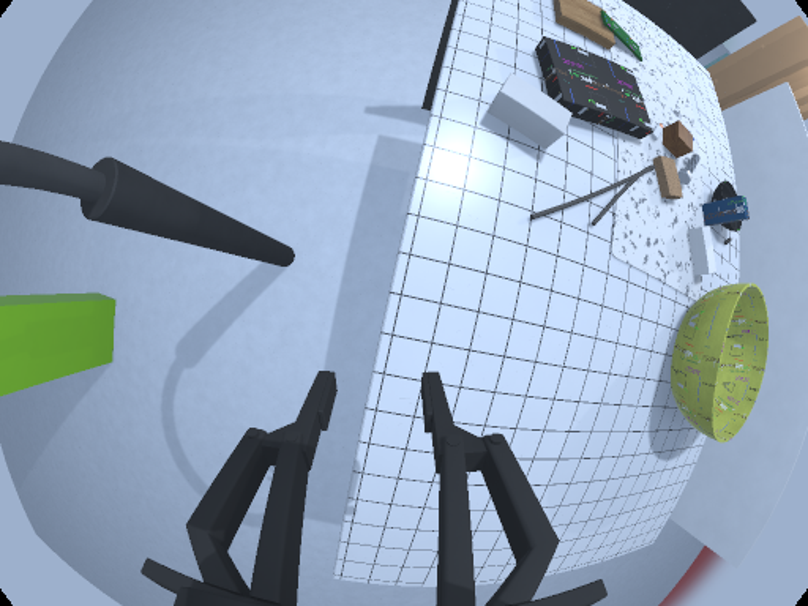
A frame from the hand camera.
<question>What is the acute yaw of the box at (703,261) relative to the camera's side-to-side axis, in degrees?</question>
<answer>78 deg.</answer>
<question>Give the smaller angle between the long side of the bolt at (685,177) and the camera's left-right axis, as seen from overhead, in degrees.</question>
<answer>40 deg.</answer>
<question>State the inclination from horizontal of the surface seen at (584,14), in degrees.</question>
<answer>1 deg.</answer>
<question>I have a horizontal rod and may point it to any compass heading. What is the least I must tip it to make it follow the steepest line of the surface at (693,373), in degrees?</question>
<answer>81 deg.</answer>
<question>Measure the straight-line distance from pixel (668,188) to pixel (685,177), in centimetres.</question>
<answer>7.4 cm.</answer>
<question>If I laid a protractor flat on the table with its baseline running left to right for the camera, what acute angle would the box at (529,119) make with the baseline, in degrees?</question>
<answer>28 deg.</answer>
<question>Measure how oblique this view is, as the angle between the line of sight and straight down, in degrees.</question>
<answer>5 deg.</answer>
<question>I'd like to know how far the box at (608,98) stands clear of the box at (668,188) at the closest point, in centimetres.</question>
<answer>3.5 cm.</answer>
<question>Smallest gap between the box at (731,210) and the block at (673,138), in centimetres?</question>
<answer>9.6 cm.</answer>
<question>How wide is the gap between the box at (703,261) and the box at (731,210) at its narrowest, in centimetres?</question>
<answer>4.2 cm.</answer>
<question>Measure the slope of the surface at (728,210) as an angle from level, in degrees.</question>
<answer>90 deg.</answer>
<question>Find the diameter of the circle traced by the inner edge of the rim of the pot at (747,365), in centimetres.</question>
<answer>23.8 cm.</answer>
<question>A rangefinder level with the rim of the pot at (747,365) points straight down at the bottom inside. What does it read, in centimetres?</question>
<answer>9.9 cm.</answer>
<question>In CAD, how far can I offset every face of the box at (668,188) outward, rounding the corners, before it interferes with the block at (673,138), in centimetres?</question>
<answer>3.3 cm.</answer>
